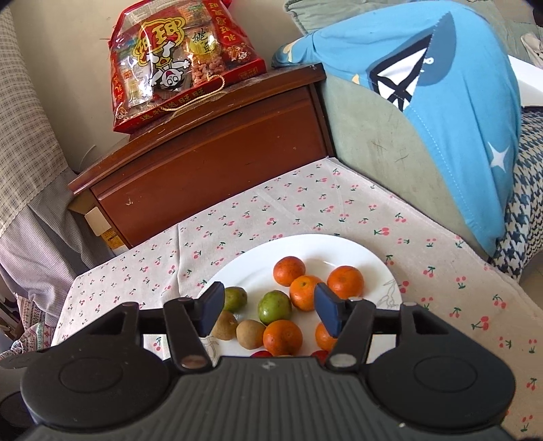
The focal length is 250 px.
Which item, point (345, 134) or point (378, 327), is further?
point (345, 134)

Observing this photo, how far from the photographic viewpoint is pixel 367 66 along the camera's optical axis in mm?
219

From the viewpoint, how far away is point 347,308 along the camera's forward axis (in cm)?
9.2

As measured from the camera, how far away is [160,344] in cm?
24.4

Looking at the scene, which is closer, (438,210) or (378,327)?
(378,327)

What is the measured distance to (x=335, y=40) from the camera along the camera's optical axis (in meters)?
0.251

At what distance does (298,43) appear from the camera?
388mm

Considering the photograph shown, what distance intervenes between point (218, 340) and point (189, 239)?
0.644ft

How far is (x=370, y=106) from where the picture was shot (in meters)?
0.264

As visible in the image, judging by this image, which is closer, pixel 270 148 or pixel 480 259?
pixel 480 259

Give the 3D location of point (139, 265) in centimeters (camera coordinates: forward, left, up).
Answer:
(37.6, 21.2, -6.1)

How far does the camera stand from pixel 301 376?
0.051 m

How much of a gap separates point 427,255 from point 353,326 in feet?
0.600

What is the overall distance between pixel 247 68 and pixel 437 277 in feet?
1.768

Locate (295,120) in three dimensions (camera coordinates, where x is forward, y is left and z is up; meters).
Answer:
(0.400, -0.046, 0.183)

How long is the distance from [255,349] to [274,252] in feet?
0.375

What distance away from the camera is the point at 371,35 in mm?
181
